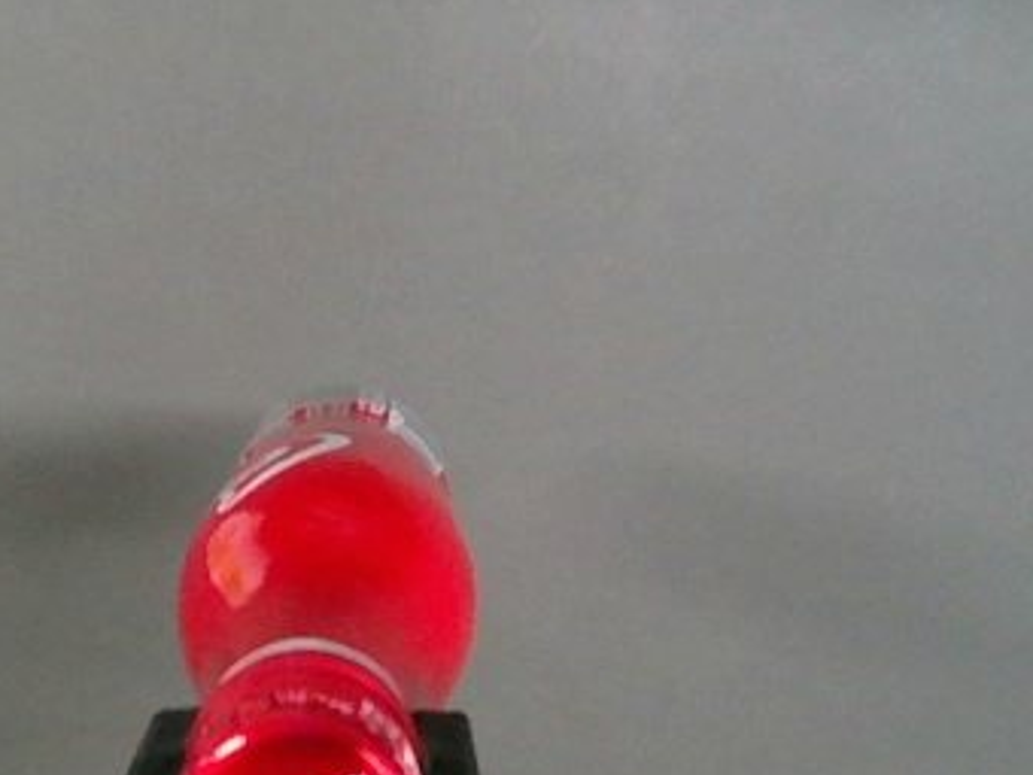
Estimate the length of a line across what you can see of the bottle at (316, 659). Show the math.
Physical size ≈ 4.4 cm
Opposite edges: (186, 659), (466, 659)
Apparent size = 466 - 186 = 280 px
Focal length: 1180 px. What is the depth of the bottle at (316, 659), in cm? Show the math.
Depth = focal length × physical size / apparent size = 1180 × 4.4 / 280 = 18.5 cm
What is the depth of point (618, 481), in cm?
49.5
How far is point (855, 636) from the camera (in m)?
0.51
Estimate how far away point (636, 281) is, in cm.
48.1
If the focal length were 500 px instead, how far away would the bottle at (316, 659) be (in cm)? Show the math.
Depth = focal length × physical size / apparent size = 500 × 4.4 / 280 = 7.9 cm
